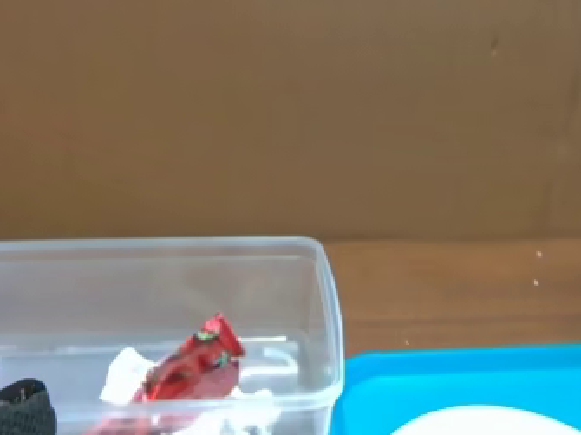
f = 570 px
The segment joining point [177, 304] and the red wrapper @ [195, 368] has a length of 10.0 cm.
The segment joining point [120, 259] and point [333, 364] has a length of 21.5 cm.
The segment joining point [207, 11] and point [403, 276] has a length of 34.3 cm.
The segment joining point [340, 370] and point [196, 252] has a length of 18.5 cm.
